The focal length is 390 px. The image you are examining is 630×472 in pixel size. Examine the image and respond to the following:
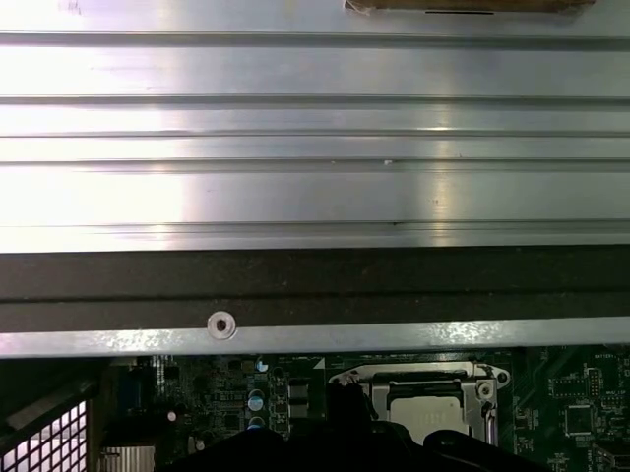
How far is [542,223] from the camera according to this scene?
10.19 inches

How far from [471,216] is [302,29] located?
0.530ft

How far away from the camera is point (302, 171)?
0.250 m

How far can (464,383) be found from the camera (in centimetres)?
21.3

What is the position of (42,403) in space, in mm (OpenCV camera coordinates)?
(-91, 54, 129)

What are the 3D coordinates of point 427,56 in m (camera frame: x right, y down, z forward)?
(0.073, -0.119, 0.248)

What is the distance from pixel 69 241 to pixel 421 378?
0.229m

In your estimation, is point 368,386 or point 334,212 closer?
point 368,386

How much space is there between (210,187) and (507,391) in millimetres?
215

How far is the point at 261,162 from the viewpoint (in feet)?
0.815

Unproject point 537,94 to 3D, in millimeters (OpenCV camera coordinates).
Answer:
(147, -96, 254)

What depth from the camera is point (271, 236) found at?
0.824 feet

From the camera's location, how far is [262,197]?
0.820 feet

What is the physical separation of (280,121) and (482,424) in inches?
8.39

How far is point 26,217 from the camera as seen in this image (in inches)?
9.62

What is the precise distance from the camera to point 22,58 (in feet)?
0.777

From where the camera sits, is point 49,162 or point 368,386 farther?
point 49,162

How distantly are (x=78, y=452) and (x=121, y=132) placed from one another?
0.583ft

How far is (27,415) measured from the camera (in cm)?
12.4

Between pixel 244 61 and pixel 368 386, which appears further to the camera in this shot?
pixel 244 61

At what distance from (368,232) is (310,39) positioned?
12.7cm
